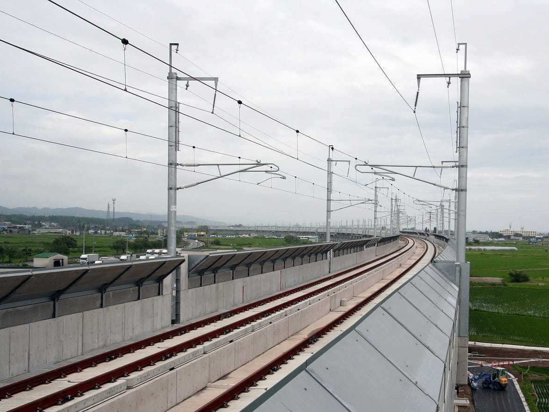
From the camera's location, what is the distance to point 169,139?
722 inches

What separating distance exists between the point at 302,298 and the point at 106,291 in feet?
50.3

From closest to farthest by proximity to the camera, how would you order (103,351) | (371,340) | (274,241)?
(371,340)
(103,351)
(274,241)

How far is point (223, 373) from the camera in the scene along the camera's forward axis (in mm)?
14793

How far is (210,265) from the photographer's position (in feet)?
70.2

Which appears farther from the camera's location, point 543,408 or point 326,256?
point 326,256

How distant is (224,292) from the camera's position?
23963 millimetres

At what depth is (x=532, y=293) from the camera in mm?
76720

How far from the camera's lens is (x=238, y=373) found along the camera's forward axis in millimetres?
15138

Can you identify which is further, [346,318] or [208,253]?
[346,318]

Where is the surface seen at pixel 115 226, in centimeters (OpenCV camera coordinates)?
(-1700, 224, 5739)

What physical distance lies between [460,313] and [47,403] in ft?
54.8

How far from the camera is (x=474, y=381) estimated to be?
34.2m

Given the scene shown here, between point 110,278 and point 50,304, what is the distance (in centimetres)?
200

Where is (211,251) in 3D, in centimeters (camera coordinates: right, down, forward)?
(-263, 188, 2240)

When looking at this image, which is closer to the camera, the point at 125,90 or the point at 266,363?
the point at 125,90

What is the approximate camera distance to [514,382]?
36260mm

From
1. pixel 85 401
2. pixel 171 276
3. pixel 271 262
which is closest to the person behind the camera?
pixel 85 401

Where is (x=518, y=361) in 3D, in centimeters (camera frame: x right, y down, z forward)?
(1898, 1210, 4174)

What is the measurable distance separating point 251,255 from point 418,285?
40.5 feet

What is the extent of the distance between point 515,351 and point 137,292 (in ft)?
125

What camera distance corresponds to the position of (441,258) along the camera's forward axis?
84.8ft

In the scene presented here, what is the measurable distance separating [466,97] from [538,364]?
28387 mm
